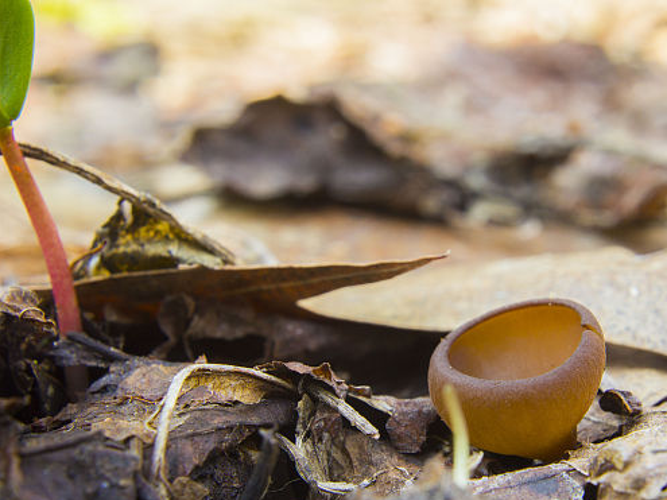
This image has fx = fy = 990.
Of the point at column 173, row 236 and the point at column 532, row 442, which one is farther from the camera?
The point at column 173, row 236.
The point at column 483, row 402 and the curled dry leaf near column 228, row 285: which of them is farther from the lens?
The curled dry leaf near column 228, row 285.
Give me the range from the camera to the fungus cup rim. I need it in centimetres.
11.1 centimeters.
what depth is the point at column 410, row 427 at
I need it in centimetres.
10.6 centimeters.
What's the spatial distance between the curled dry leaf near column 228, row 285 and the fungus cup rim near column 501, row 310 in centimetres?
3.3 centimeters.
